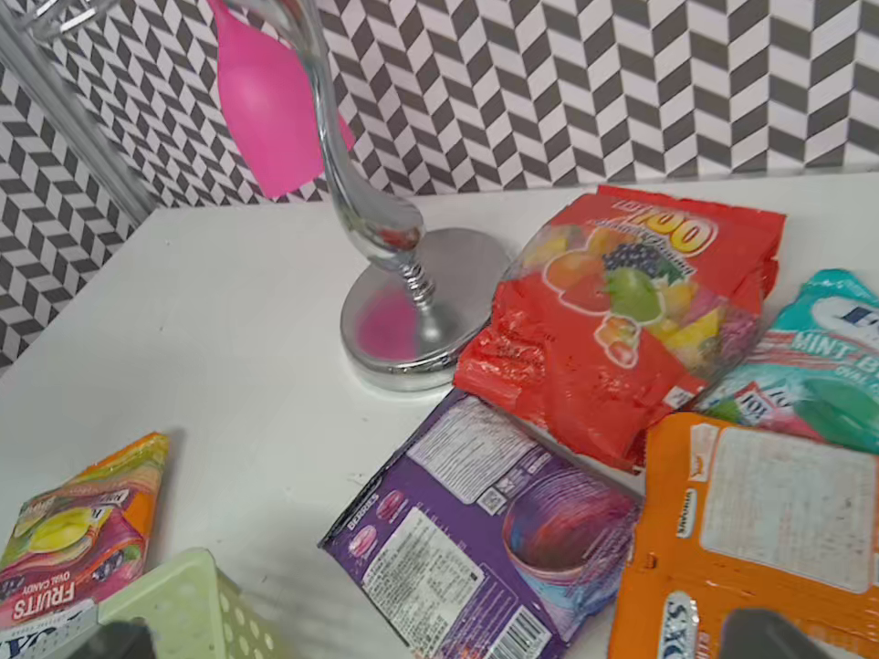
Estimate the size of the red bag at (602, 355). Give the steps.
Actual size ≈ 16.3 cm
Edge pixels: (557, 440), (687, 200)
Size in pixels = √((687 - 557)² + (440 - 200)²) = 273 px
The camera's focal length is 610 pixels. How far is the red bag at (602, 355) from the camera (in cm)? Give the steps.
Depth = focal length · actual size / size in pixels = 610 · 16.3 / 273 = 36.4 cm
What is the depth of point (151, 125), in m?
0.701
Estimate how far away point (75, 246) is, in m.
0.834
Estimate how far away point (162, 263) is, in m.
0.689
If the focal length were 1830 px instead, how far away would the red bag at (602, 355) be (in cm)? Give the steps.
Depth = focal length · actual size / size in pixels = 1830 · 16.3 / 273 = 109.3 cm
